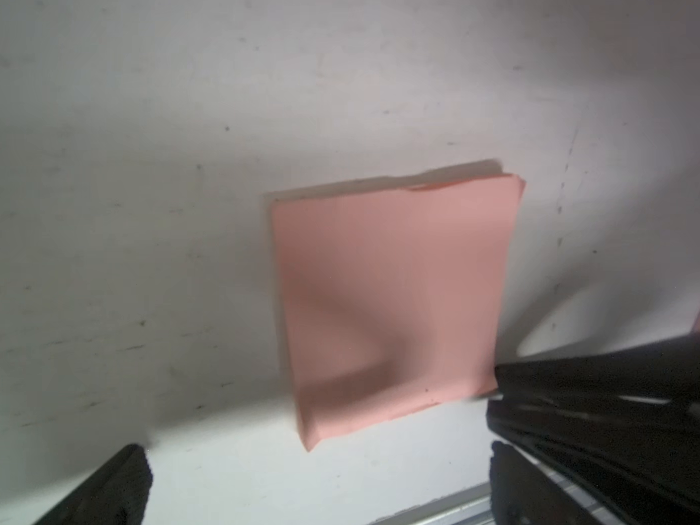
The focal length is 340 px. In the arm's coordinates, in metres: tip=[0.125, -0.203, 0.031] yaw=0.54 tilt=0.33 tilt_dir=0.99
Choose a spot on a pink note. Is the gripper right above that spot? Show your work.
Pink note: at (390, 260)
Where the gripper would land: (307, 404)
Error right in the picture ≈ 0.027 m
Error up in the picture ≈ 0.047 m
Picture right, in the arm's axes = (cos(yaw), sin(yaw)) = (cos(0.54), sin(0.54)) = (0.858, 0.514)
Picture up, in the arm's axes = (-sin(yaw), cos(yaw)) = (-0.514, 0.858)
Move = error right · picture right + error up · picture up = 0.027 · (0.858, 0.514) + 0.047 · (-0.514, 0.858) = (-0.001, 0.054) m
Goal = tip + move = (0.125, -0.203) + (-0.001, 0.054) = (0.124, -0.149) m
Length of the move = √((-0.001)² + 0.054²) = 0.054 m
Lined up (within 0.02 m)? 0.054 ≥ 0.02, so no
